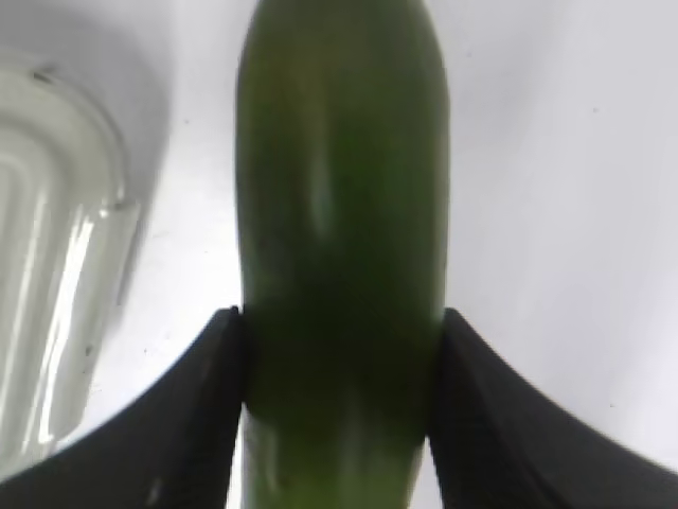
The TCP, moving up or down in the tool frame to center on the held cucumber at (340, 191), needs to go 4.5 cm up.
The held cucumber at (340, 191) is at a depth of 8.4 cm.
